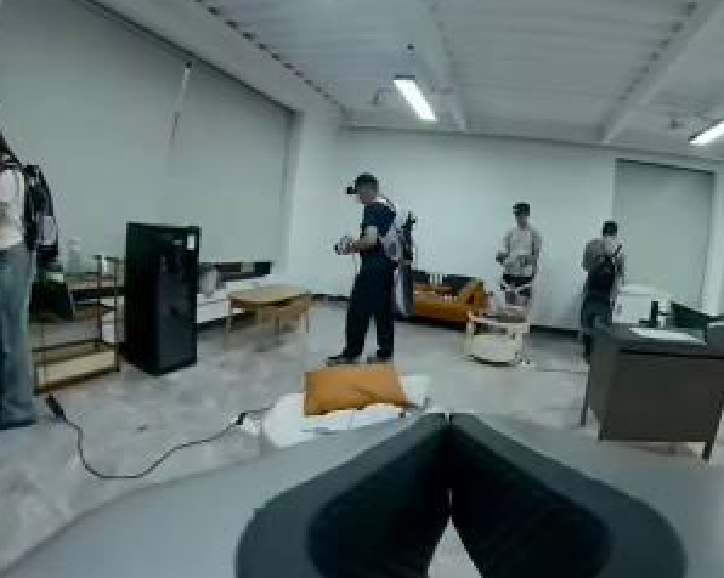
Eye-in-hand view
**The surface at 326,355 and the surface at 117,212: which of them is farther from the lens?**
the surface at 326,355

**Need the closer of the surface at 270,200 and the surface at 185,25 to the camera.**
the surface at 185,25

**Which of the surface at 270,343 and the surface at 659,47 is the camera farther from?**
the surface at 270,343

**depth from camera for the surface at 304,343
(in m)**
3.73 m

